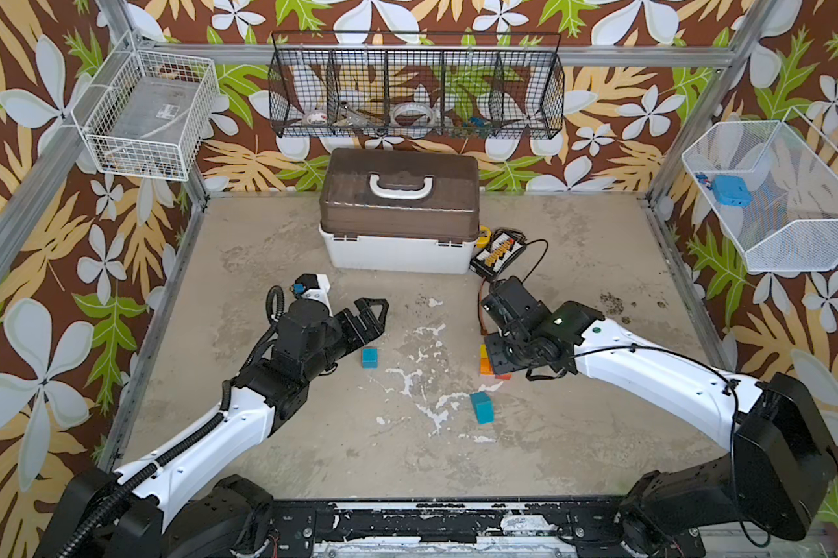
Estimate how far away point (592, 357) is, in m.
0.557
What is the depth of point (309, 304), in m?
0.669
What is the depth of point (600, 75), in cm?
100.7
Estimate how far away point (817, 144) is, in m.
0.771
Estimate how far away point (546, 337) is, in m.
0.598
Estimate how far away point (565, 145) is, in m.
1.161
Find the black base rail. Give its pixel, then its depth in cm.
(539, 529), 76.6 cm
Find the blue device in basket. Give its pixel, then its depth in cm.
(729, 190), 87.4 cm
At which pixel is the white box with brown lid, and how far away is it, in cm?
(380, 209), 90.8 cm
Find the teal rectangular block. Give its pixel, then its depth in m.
(483, 406), 0.883 m
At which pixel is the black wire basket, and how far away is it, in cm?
(332, 83), 98.0 cm
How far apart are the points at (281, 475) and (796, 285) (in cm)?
93.4
